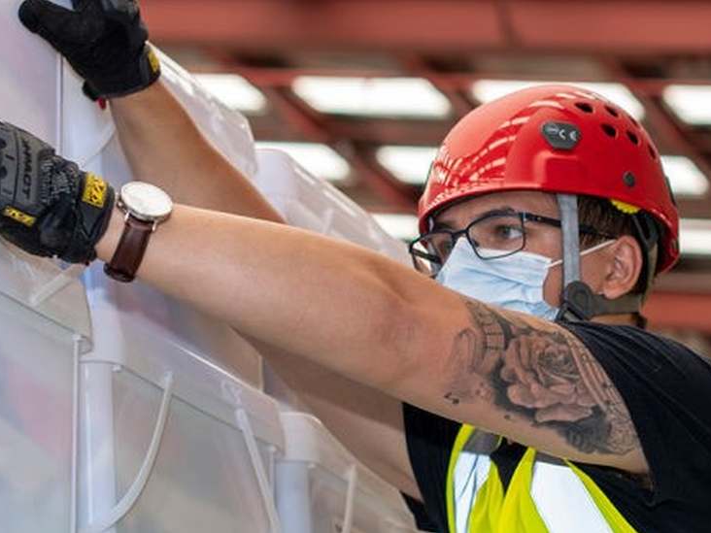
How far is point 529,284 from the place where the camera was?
3153 millimetres

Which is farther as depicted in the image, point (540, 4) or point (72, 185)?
point (540, 4)

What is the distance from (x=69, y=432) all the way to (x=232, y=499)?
1.81ft

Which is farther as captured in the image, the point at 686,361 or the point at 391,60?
the point at 391,60

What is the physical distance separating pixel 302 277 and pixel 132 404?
15.4 inches

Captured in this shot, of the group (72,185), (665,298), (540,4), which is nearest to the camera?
(72,185)

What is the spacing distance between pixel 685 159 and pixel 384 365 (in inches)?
347

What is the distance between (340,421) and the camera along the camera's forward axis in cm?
347

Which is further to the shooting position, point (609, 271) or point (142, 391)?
point (609, 271)

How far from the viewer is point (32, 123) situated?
266 centimetres

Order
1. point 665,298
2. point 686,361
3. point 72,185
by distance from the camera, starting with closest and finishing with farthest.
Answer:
point 72,185 < point 686,361 < point 665,298

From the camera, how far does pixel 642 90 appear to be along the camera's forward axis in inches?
399

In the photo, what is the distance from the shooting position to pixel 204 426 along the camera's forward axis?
9.75ft

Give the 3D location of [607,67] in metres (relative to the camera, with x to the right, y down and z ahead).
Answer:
(1.35, -1.07, 9.99)

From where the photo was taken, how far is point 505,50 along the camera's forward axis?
31.1 ft

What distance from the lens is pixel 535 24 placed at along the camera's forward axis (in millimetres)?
9398

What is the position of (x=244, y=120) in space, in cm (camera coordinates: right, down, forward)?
(-23, -30, 388)

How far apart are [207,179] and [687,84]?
7.05 metres

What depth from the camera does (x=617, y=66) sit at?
9975 mm

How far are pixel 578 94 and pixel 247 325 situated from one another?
50.3 inches

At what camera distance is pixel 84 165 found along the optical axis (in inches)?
112

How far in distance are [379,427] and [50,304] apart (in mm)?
1122

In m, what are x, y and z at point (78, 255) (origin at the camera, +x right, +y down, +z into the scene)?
(-0.36, -0.01, 2.38)
